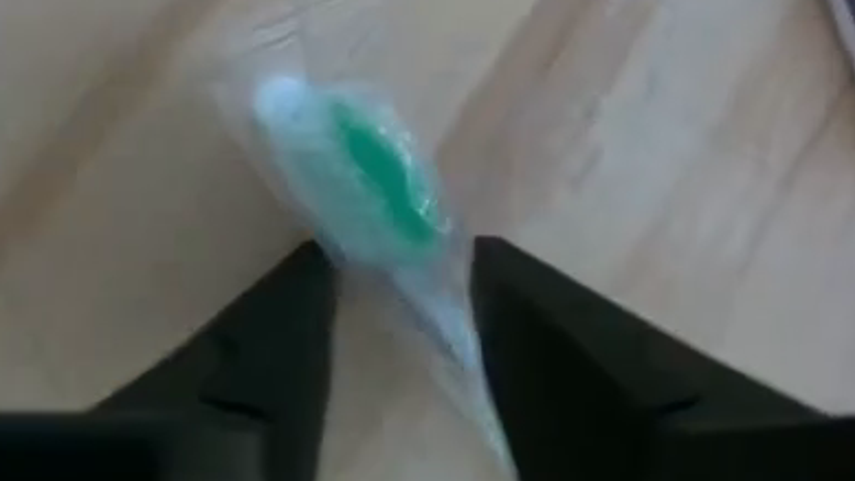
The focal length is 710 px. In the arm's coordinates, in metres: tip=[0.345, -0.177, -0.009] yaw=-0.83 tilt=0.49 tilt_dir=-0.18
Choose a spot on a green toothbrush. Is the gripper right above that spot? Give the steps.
Green toothbrush: pixel (368, 176)
Spot straight below the gripper: (394, 260)
Offset right in the picture ≈ -0.011 m
Offset up in the picture ≈ 0.014 m
Picture right, in the arm's axes = (cos(yaw), sin(yaw)) = (cos(-0.83), sin(-0.83)) = (0.675, -0.738)
Picture up, in the arm's axes = (-sin(yaw), cos(yaw)) = (0.738, 0.675)
Move = offset right × picture right + offset up × picture up = -0.011 × (0.675, -0.738) + 0.014 × (0.738, 0.675) = (0.003, 0.018) m
Goal = tip + move = (0.345, -0.177) + (0.003, 0.018) = (0.348, -0.159) m
Distance to move = √(0.003² + 0.018²) = 0.018 m
Lined up (within 0.02 m)? 0.018 < 0.02, so yes
